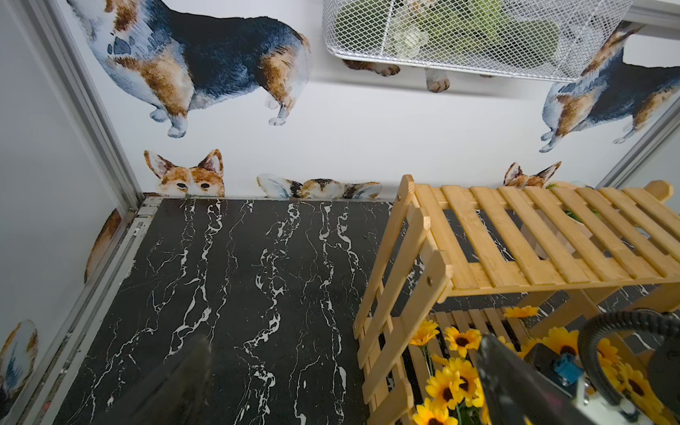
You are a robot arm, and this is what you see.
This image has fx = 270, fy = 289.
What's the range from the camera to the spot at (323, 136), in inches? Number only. 21.8
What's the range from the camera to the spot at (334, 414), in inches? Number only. 14.5
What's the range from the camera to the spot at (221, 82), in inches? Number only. 18.1
